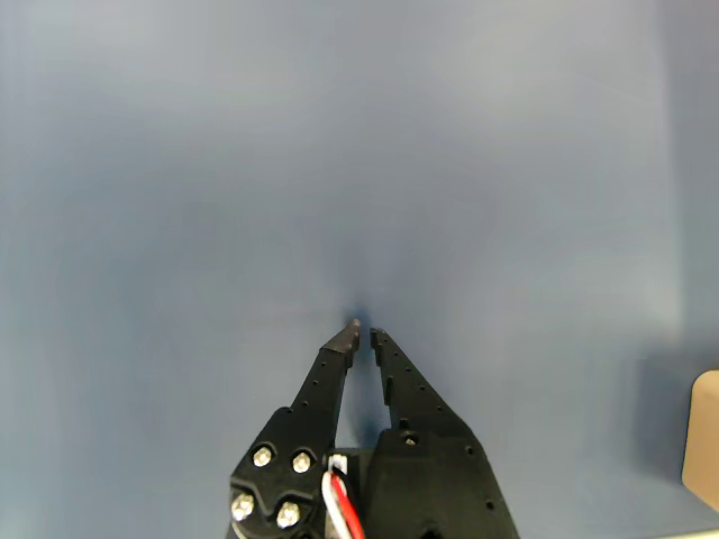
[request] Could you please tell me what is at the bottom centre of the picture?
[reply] It is a black two-fingered robotic gripper with screws and wires.
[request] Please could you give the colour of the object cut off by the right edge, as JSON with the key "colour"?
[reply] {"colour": "tan"}
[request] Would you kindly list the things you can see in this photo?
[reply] I can see a black gripper with red and white wires, a plain blue-grey surface, and part of a tan object with a rounded corner.
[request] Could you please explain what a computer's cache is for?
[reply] A cache keeps frequently used data close at hand so that the computer can get to it more quickly.
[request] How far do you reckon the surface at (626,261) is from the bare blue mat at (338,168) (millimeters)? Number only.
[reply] 159
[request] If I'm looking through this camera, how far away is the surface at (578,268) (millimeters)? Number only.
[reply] 144
